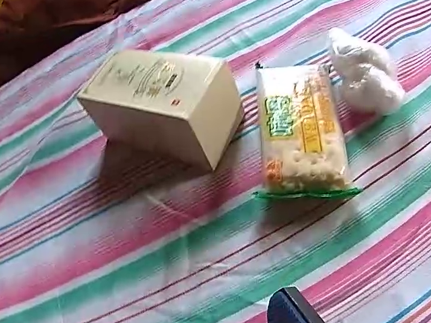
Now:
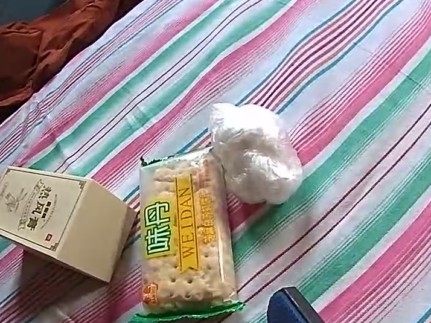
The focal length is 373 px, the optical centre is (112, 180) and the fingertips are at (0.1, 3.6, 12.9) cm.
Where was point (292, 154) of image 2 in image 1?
[397, 79]
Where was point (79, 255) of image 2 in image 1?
[202, 128]
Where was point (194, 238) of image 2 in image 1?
[316, 127]
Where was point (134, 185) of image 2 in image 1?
[248, 86]
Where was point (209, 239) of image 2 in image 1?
[330, 130]
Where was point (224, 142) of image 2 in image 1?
[344, 54]
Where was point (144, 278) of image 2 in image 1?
[266, 157]
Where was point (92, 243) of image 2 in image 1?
[213, 121]
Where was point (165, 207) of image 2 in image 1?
[285, 101]
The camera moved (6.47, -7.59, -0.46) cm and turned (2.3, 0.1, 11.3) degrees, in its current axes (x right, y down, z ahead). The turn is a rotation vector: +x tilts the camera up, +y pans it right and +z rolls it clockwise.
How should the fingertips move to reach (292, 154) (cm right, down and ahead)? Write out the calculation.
Match in image 1: (397, 79)
Lens distortion: too large to triangulate
Estimated depth ~ 18.3 cm
Right of the camera ~ 9.7 cm
Down from the camera ~ -1.4 cm
From the fingertips = (right, down, depth) - fingertips = (9.7, -1.4, 18.3) - (0.1, 3.6, 12.9) = (9.6, -5.0, 5.4) cm
Between the fingers? no
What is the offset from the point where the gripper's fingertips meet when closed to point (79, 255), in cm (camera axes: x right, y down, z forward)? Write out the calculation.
Match in image 1: (202, 128)
Lens distortion: small
Without the rotation = (202, 128) rotated by (-2.3, -0.1, -11.3) degrees = (190, 127)
Parallax in y = 127 - 255 = -128 px
Pixels from centre = 127 - 180 = -53 px
Depth = (focal length * move down - pixels from centre * move ahead) / parallax = (373 * (-7.59) - (-53) * (-0.46)) / (-128) = (-2831.07 - 24.38) / (-128) = -2855.45 / (-128) = 22.3 cm
Right of the camera = (x - centre x) * depth / focal length = (79 - 112) * 22.3 / 373 = -2.0 cm
Down from the camera = (y - centre y) * depth / focal length = (255 - 180) * 22.3 / 373 = 4.5 cm
From the fingertips = (right, down, depth) - fingertips = (-2.0, 4.5, 22.3) - (0.1, 3.6, 12.9) = (-2.1, 0.9, 9.4) cm
Between the fingers? no
